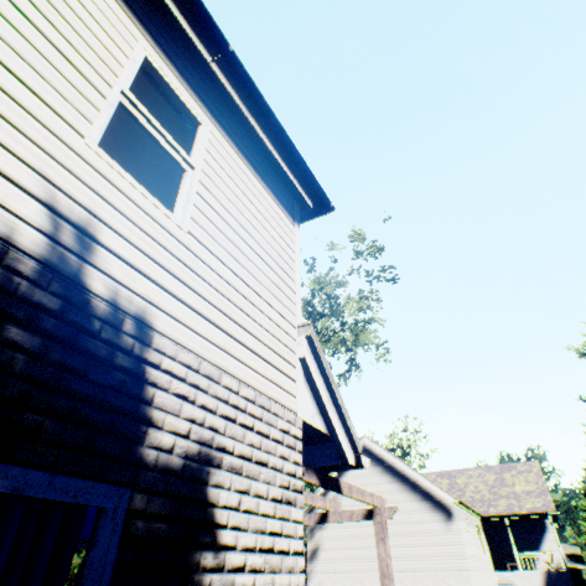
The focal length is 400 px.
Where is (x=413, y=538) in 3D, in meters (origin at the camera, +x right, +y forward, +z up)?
(7.37, 25.80, -14.98)

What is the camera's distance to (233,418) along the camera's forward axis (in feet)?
10.8

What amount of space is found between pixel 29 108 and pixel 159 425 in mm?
2092

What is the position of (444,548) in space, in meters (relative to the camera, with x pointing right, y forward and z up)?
(8.91, 24.80, -14.96)

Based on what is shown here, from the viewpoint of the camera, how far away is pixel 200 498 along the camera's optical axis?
275cm

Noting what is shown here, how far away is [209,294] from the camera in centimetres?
344

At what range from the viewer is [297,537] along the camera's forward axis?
3.68 m

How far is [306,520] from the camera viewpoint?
6.89 m

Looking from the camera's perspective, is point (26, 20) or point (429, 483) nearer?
point (26, 20)

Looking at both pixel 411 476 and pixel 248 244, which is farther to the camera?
pixel 411 476

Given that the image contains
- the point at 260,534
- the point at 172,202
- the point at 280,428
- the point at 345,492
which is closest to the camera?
the point at 260,534

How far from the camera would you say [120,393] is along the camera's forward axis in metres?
2.40

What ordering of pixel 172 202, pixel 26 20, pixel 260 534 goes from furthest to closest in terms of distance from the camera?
pixel 172 202
pixel 260 534
pixel 26 20

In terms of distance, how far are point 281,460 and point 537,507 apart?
36510 mm

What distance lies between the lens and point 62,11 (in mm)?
2726

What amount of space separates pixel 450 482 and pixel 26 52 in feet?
142

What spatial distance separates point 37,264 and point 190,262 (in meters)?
1.30

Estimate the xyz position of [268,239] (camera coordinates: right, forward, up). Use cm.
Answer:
(-31, 481, 67)

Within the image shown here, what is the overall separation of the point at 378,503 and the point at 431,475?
3854 centimetres

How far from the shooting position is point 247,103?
470cm

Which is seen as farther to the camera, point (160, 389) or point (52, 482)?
point (160, 389)

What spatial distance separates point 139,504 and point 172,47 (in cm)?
414

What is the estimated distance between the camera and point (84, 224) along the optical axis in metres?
2.45
